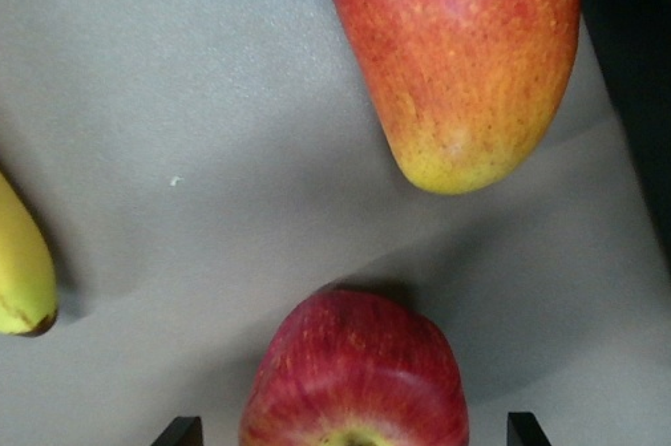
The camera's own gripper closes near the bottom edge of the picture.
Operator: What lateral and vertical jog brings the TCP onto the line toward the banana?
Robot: 10.7 cm left and 4.2 cm up
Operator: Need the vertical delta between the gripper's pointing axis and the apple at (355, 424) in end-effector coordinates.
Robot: 1.4 cm up
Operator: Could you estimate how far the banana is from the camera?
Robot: 15.7 cm
